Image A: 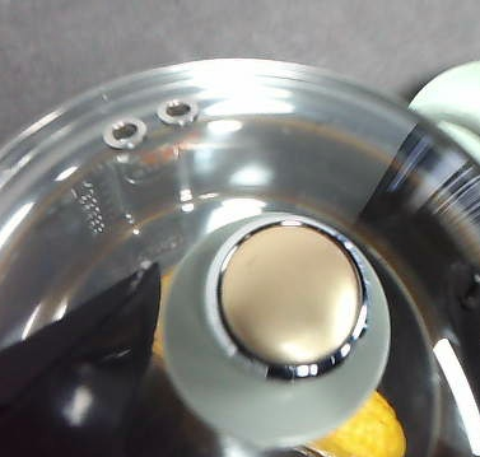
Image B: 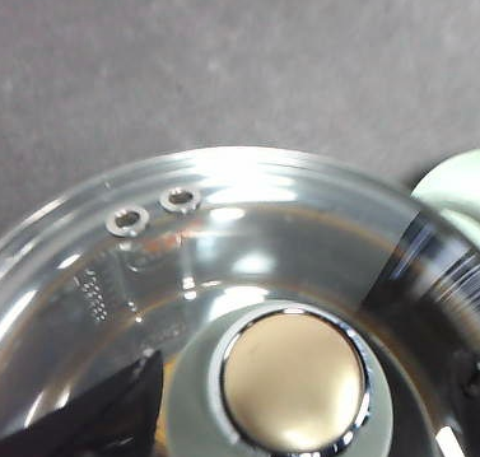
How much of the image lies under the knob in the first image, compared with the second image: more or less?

More.

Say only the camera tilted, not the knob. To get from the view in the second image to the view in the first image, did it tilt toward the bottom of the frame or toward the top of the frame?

Toward the bottom of the frame.

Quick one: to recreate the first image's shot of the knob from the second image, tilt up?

No.

